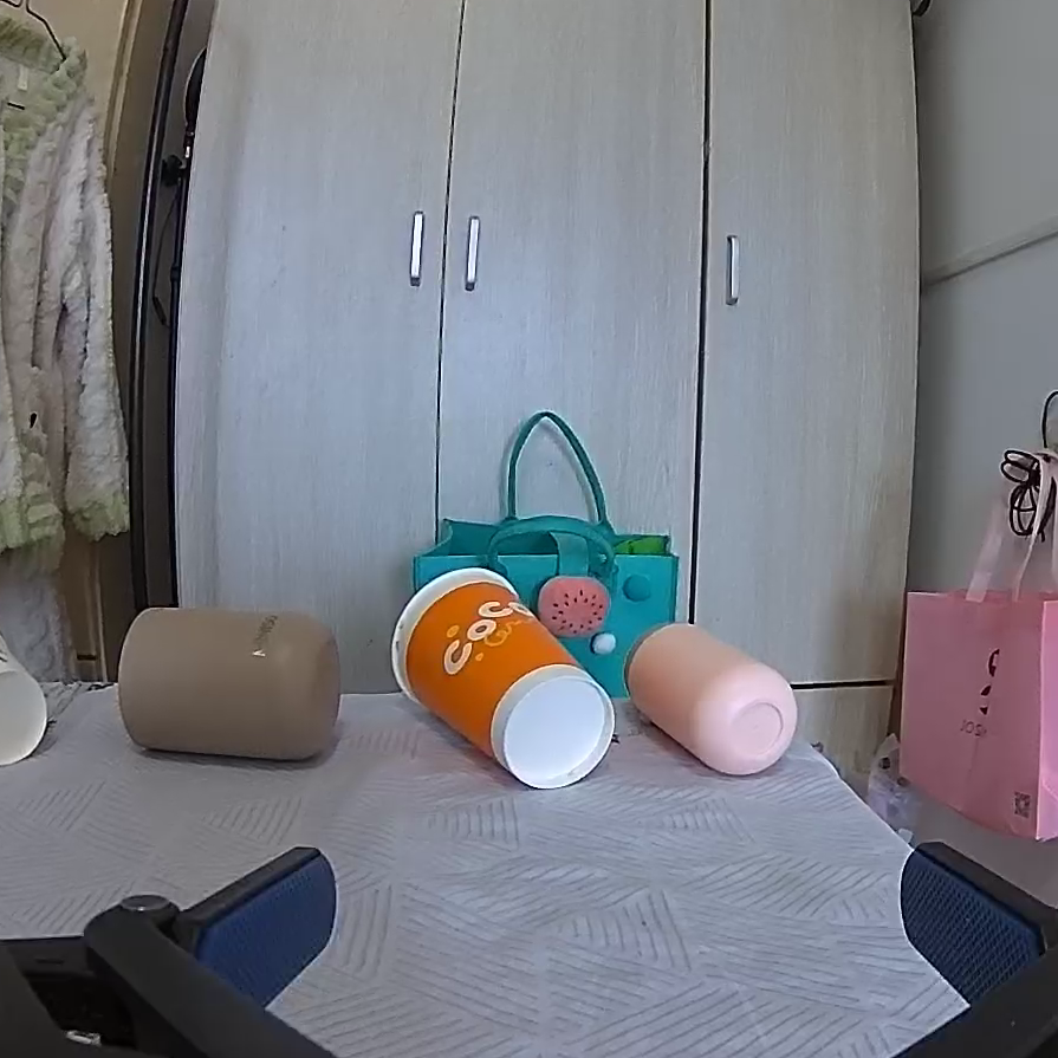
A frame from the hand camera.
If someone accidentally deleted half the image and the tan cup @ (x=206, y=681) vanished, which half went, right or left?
left
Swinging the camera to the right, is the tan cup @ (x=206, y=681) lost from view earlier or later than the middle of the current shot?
earlier
